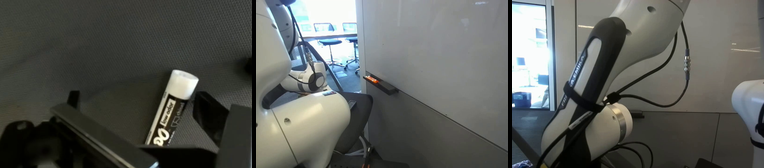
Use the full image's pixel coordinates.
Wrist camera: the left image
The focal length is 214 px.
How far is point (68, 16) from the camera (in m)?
0.15
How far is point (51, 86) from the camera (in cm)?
17.2
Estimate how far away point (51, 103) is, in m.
0.18
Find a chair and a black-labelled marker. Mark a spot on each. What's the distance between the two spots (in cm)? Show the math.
Chair: at (85, 20), depth ~ 15.5 cm
Black-labelled marker: at (171, 112), depth ~ 16.3 cm
Difference across the image ~ 9.5 cm
Depth difference = 16.3 - 15.5 = 0.8 cm
Distance = sqrt(difference across the image**2 + depth difference**2) = sqrt(9.5**2 + 0.8**2) = 9.5 cm
